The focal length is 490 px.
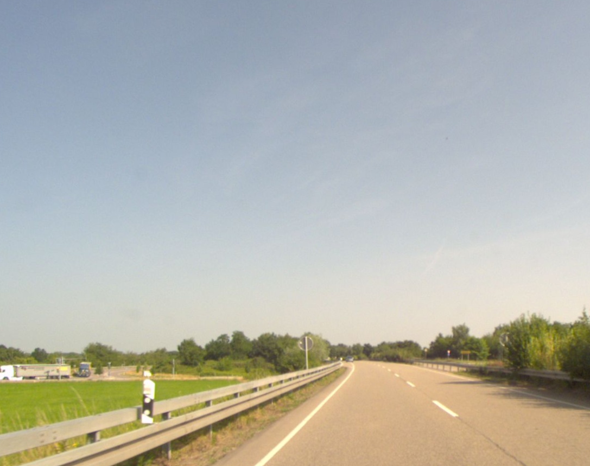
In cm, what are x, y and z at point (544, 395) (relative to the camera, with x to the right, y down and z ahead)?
(887, 548, 1562)

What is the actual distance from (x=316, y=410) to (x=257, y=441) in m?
5.13

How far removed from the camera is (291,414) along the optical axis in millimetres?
13680

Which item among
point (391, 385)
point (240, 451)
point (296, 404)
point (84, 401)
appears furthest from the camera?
point (84, 401)

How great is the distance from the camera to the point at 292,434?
32.9 ft

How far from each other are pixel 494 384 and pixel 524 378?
175 cm

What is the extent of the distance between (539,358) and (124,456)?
1866 cm

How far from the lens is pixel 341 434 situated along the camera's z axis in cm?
969

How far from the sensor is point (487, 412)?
38.9ft

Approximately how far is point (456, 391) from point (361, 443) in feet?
37.9

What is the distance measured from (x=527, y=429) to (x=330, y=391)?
1324 cm

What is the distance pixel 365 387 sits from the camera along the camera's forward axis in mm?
23264

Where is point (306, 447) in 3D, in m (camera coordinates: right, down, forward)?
(0.19, 3.84, 8.48)

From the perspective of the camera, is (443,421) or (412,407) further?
(412,407)

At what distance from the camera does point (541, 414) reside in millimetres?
10861

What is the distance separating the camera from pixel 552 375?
18173 mm

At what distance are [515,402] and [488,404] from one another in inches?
38.1

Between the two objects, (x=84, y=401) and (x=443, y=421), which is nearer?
(x=443, y=421)

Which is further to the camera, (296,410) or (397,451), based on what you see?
(296,410)

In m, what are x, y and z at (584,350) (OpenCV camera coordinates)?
(9.13, 3.45, 13.96)

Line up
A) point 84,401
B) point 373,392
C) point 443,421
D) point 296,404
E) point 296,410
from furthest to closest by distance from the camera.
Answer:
point 84,401, point 373,392, point 296,404, point 296,410, point 443,421

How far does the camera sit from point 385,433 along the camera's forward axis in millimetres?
9460

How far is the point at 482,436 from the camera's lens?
841 centimetres
